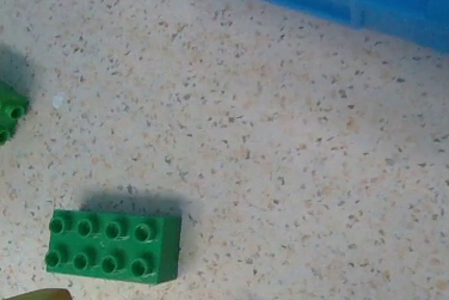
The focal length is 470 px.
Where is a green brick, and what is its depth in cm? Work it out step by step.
Position in the image: (108, 246)
Edge pixels: (48, 243), (178, 251)
Span in the image = √((178 - 48)² + (251 - 243)²) = 130 px
True span ≈ 6.6 cm
Depth = focal length · true span / span in the image = 470 · 6.6 / 130 = 23.9 cm
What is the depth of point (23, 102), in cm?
27.2
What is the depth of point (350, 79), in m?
0.230
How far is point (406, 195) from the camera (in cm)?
21.5
